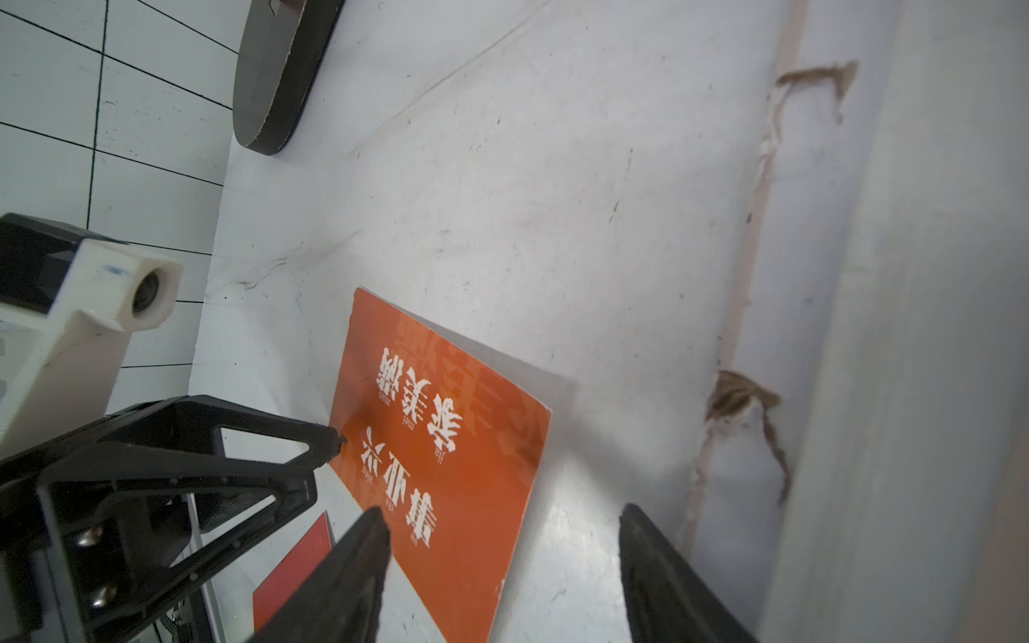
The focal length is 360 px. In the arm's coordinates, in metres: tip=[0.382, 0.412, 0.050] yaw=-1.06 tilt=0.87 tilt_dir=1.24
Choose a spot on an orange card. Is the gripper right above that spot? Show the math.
Orange card: at (445, 432)
Spot straight below the gripper: (555, 500)
Error right in the image ≈ -0.052 m
Error up in the image ≈ 0.015 m
Image right, in the arm's axes = (cos(yaw), sin(yaw)) = (cos(-1.06), sin(-1.06)) = (0.489, -0.872)
Image up, in the arm's axes = (-sin(yaw), cos(yaw)) = (0.872, 0.489)
Move = error right · image right + error up · image up = -0.052 · (0.489, -0.872) + 0.015 · (0.872, 0.489) = (-0.012, 0.053) m
Target = tip + move = (0.382, 0.412) + (-0.012, 0.053) = (0.370, 0.465) m
Length of the move = √((-0.012)² + 0.053²) = 0.054 m
Lined up (within 0.02 m)? 0.054 ≥ 0.02, so no
